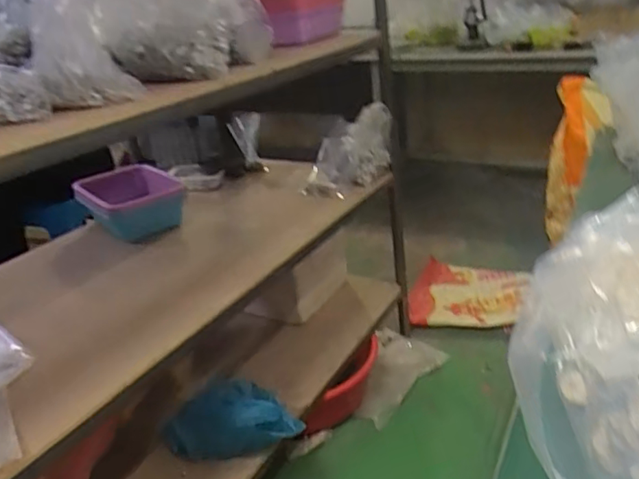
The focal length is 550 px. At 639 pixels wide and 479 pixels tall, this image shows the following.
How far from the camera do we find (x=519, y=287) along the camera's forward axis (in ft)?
5.991

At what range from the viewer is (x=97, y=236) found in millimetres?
1275

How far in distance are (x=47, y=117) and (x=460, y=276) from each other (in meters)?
1.539

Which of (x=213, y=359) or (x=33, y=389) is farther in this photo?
(x=213, y=359)

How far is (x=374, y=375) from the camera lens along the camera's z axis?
1616 mm

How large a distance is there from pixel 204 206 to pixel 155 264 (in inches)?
14.36

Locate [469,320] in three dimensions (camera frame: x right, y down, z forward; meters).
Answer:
(0.495, 0.268, 1.771)

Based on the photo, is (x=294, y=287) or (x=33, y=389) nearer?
(x=33, y=389)

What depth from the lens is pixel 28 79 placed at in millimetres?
802

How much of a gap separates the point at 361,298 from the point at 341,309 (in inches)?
2.83

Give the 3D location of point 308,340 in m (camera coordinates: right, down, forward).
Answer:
(-0.029, 0.277, 1.503)

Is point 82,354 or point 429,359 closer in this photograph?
point 82,354

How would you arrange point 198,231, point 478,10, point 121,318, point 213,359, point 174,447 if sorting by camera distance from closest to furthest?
point 121,318 → point 174,447 → point 198,231 → point 213,359 → point 478,10

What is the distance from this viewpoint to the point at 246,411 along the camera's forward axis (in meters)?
1.107

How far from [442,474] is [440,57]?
153.1 centimetres

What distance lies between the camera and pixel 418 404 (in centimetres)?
154.6

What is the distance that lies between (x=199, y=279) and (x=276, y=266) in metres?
0.150

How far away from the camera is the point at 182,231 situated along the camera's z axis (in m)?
1.308

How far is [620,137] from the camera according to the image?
42.79 inches

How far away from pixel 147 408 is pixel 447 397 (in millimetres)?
812

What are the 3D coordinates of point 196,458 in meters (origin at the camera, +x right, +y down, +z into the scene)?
(-0.259, 0.465, 1.179)

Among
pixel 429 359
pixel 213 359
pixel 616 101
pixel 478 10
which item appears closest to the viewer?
pixel 616 101

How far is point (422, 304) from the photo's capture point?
186.9cm
